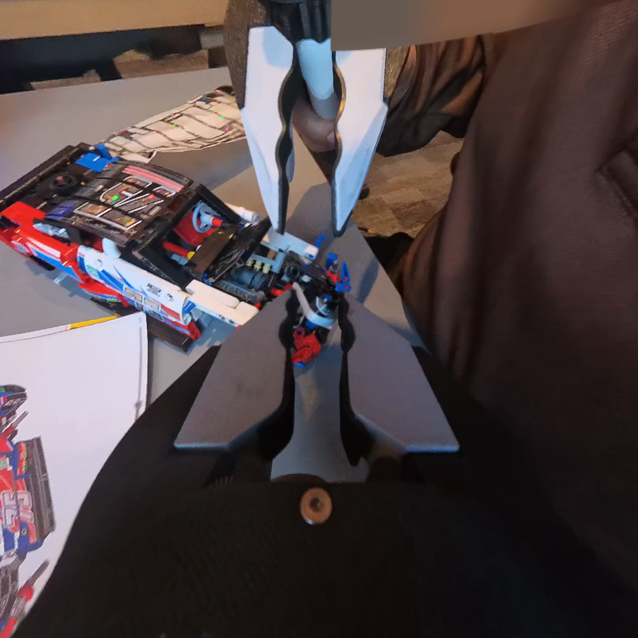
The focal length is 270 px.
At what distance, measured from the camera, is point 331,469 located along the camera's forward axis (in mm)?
184

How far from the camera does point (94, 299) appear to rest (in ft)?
0.730

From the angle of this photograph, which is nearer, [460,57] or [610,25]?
[610,25]

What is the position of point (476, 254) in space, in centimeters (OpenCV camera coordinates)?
(11.0, -4.5, 18.6)

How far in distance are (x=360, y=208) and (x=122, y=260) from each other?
1.226 metres

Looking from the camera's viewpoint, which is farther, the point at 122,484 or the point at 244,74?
the point at 244,74

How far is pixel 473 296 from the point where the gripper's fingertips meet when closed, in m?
0.114

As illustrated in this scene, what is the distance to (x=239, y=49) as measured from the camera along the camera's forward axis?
0.141 meters

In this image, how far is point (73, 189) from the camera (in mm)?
217

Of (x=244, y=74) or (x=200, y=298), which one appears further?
(x=200, y=298)

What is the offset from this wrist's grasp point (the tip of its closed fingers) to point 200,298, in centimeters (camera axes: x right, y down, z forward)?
(-8.2, 0.1, 3.3)

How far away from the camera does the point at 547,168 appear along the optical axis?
0.145 metres

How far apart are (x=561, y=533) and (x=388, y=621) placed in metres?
0.181

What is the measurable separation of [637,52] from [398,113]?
0.150 m

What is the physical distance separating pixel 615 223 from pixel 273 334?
160mm

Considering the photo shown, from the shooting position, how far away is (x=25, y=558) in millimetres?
148

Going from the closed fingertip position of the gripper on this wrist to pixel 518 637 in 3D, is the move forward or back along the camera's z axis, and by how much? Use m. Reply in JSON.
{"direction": "back", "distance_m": 0.115}

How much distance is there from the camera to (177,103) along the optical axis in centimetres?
37.4

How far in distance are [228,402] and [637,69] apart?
216 millimetres

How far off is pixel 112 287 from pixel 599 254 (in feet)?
0.985

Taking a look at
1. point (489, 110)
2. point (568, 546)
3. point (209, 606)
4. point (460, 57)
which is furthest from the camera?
point (460, 57)

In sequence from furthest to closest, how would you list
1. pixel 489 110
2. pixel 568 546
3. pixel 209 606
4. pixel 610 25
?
1. pixel 489 110
2. pixel 568 546
3. pixel 610 25
4. pixel 209 606

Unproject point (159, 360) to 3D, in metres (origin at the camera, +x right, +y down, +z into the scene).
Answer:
(-0.126, 0.033, 0.212)

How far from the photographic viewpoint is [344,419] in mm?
77

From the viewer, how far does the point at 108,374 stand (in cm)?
20.3

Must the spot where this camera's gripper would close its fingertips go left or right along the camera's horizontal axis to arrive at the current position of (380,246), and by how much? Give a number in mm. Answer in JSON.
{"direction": "right", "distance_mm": 77}

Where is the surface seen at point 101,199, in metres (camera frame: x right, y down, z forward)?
(-0.157, -0.087, 0.193)
